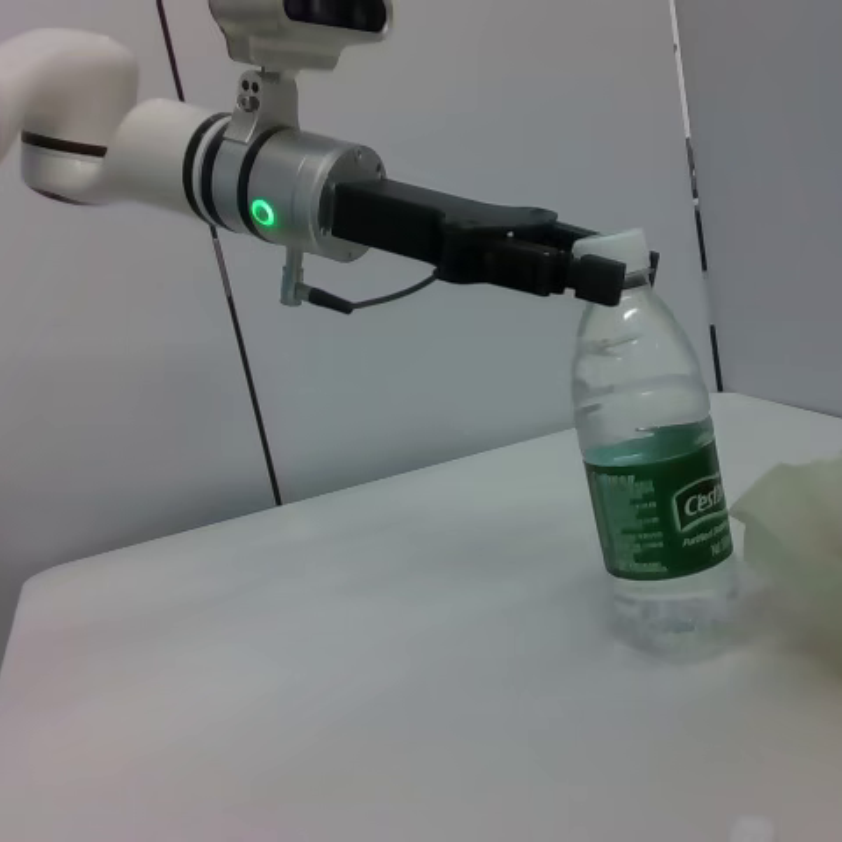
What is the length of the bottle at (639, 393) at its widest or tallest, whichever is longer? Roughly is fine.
19 centimeters
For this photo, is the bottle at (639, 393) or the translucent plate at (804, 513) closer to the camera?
the bottle
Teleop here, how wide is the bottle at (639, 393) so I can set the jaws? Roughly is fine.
6 centimeters
